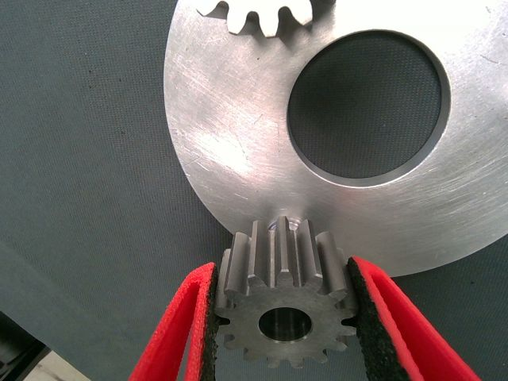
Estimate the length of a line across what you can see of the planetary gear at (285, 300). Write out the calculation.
Real span ≈ 4.4 cm
Edges: (285, 217), (285, 359)
Span in the image = 359 - 217 = 142 px
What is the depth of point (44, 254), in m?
0.160
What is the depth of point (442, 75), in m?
0.094
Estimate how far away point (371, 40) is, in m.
0.096
